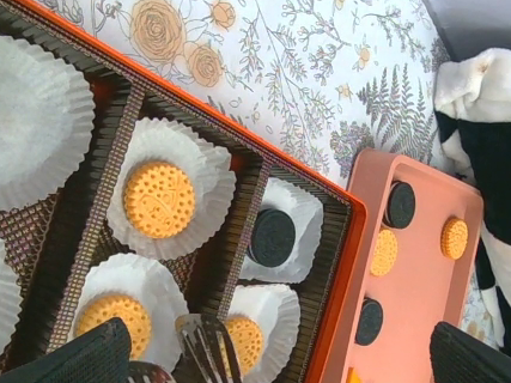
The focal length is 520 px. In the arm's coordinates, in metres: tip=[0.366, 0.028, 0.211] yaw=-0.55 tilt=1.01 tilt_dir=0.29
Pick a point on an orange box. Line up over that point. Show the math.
Orange box: at (329, 317)
Spot straight below the gripper: (25, 251)
Offset right in the picture ~ 0.212 m
Offset up in the picture ~ -0.074 m
Picture right, in the arm's axes = (cos(yaw), sin(yaw)) = (cos(-0.55), sin(-0.55)) = (0.853, -0.523)
Picture up, in the arm's axes = (-sin(yaw), cos(yaw)) = (0.523, 0.853)
Move = offset right * picture right + offset up * picture up = 0.212 * (0.853, -0.523) + (-0.074) * (0.523, 0.853) = (0.142, -0.174) m
Goal = tip + move = (0.366, 0.028) + (0.142, -0.174) = (0.508, -0.146) m
Distance to move = sqrt(0.142**2 + (-0.174)**2) = 0.225 m
Lined up before moving (within 0.02 m)? 0.225 >= 0.02, so no
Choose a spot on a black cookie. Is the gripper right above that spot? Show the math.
Black cookie: at (271, 236)
Spot straight below the gripper: (25, 251)
Offset right in the picture ~ 0.179 m
Offset up in the picture ~ -0.009 m, after correcting for the viewing angle (in raw pixels, the point is above the landing spot)
Picture right, in the arm's axes = (cos(yaw), sin(yaw)) = (cos(-0.55), sin(-0.55)) = (0.853, -0.523)
Picture up, in the arm's axes = (-sin(yaw), cos(yaw)) = (0.523, 0.853)
Move = offset right * picture right + offset up * picture up = 0.179 * (0.853, -0.523) + (-0.009) * (0.523, 0.853) = (0.148, -0.101) m
Goal = tip + move = (0.366, 0.028) + (0.148, -0.101) = (0.514, -0.073) m
Distance to move = sqrt(0.148**2 + (-0.101)**2) = 0.179 m
Lined up (within 0.02 m)? 0.179 >= 0.02, so no
